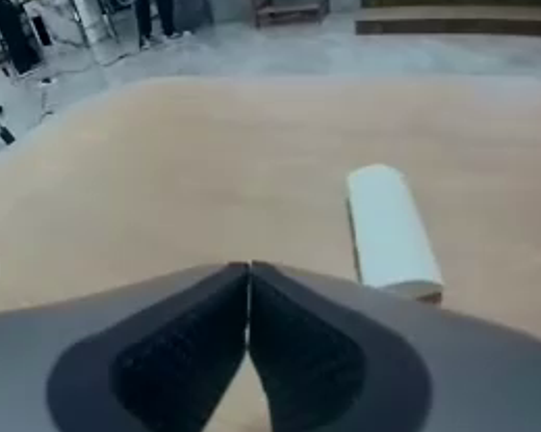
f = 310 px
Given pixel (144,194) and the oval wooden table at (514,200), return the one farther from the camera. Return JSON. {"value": "pixel (144,194)"}
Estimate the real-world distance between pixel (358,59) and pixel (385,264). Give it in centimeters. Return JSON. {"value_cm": 161.2}
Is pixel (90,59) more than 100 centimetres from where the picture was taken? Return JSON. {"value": true}
